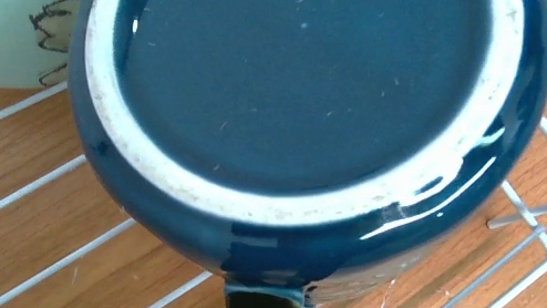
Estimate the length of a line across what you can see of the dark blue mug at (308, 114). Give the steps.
True size ≈ 8.0 cm
Endpoints: (74, 114), (542, 114)
Apparent size = 542 - 74 = 468 px
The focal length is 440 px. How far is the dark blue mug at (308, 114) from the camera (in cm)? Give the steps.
Distance from the camera = focal length * true size / apparent size = 440 * 8.0 / 468 = 7.5 cm
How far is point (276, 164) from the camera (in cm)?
7.0
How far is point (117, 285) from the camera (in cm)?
17.3
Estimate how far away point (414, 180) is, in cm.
6.6
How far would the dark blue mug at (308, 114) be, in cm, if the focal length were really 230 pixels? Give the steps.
Distance from the camera = focal length * true size / apparent size = 230 * 8.0 / 468 = 3.9 cm
